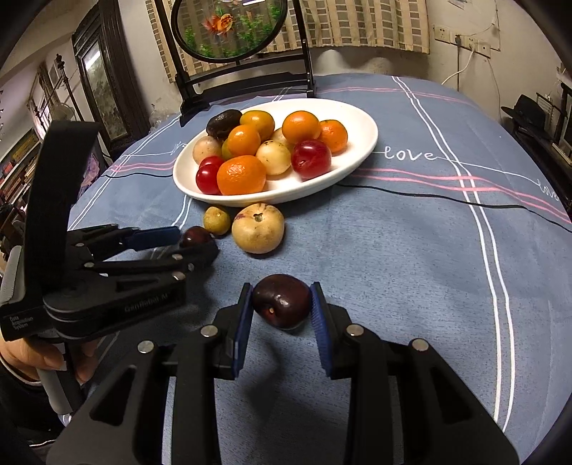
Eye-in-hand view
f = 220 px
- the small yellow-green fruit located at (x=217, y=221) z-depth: 183 millimetres.
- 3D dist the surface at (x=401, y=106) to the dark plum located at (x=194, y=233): 390 millimetres.
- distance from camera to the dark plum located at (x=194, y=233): 169 millimetres.
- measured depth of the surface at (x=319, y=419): 88 millimetres.
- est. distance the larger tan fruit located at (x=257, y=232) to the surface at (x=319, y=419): 129 millimetres.
